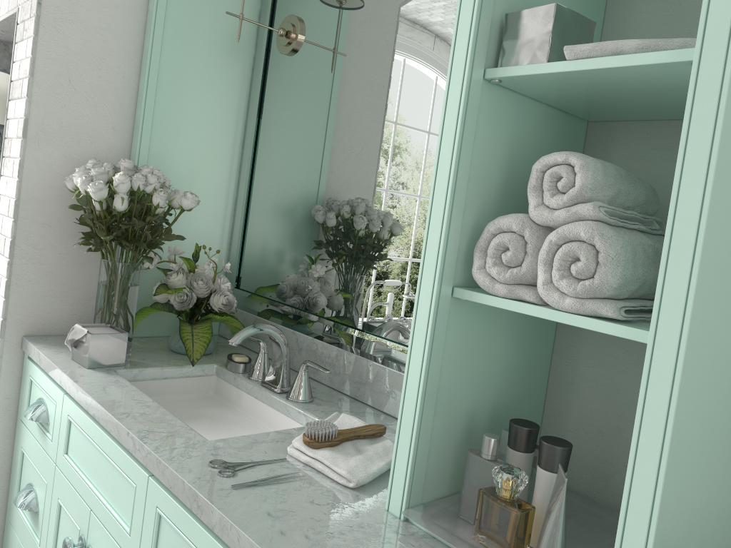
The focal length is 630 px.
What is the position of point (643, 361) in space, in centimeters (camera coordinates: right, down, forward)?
(58, 24, 132)

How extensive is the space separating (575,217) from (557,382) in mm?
561

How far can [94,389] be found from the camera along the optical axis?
1711 millimetres

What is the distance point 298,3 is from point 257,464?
5.56 feet

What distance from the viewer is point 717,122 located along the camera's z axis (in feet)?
2.75

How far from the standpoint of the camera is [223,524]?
3.70 feet

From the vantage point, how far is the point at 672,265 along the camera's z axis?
2.85ft

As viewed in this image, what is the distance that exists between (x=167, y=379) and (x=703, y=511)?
157 centimetres

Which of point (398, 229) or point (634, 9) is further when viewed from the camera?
point (398, 229)

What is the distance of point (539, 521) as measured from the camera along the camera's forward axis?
3.68ft

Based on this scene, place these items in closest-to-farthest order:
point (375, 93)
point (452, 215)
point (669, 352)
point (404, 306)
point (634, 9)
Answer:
point (669, 352), point (452, 215), point (634, 9), point (404, 306), point (375, 93)

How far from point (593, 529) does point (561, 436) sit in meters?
0.24

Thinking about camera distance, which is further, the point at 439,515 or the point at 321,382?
the point at 321,382

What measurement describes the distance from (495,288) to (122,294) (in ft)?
4.58

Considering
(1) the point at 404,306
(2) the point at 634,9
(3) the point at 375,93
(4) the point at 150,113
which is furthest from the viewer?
(4) the point at 150,113

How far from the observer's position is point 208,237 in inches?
98.4

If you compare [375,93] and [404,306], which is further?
[375,93]

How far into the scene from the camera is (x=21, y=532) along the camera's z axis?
2.03 meters

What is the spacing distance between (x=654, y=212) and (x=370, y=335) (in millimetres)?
954

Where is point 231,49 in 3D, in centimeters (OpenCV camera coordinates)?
(-52, -77, 247)

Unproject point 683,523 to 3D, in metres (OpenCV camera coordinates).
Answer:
(0.47, 0.40, 0.93)

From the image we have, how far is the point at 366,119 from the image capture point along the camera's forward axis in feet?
6.63

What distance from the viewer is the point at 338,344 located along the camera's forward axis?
6.65ft
